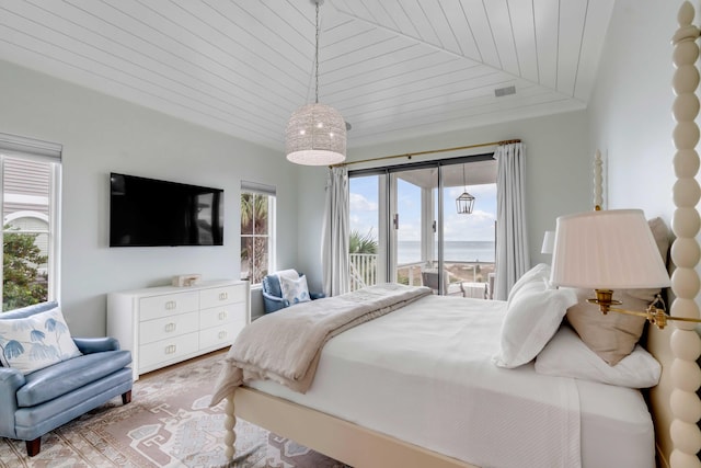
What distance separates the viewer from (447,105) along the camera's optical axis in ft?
12.4

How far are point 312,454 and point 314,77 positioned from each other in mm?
3263

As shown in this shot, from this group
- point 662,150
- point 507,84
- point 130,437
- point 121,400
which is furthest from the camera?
point 507,84

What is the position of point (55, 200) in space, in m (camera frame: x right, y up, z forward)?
(-2.61, 0.30, 3.02)

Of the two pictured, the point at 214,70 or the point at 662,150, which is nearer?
the point at 662,150

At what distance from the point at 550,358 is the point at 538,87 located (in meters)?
2.91

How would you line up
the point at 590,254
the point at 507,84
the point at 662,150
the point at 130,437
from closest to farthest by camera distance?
the point at 590,254 → the point at 662,150 → the point at 130,437 → the point at 507,84

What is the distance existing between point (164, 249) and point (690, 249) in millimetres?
4153

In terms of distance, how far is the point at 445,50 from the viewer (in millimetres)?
2881

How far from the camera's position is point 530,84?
3273mm

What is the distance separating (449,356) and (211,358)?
3.03 m

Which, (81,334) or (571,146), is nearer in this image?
(81,334)

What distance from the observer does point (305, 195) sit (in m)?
5.60

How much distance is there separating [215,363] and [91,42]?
3.03 metres

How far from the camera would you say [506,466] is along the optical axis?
1.30 m

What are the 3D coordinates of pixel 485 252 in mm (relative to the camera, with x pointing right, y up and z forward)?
(1720, -237, 4340)

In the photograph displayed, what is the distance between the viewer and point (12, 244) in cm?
283

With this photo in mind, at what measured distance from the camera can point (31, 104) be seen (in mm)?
2812

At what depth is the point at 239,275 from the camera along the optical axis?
4.64 metres

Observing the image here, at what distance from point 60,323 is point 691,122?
11.7ft

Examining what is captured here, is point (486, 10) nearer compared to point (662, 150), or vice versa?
point (662, 150)

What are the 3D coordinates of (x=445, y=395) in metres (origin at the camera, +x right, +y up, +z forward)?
(0.40, -0.67, 1.43)

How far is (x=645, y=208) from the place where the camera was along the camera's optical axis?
1566 mm
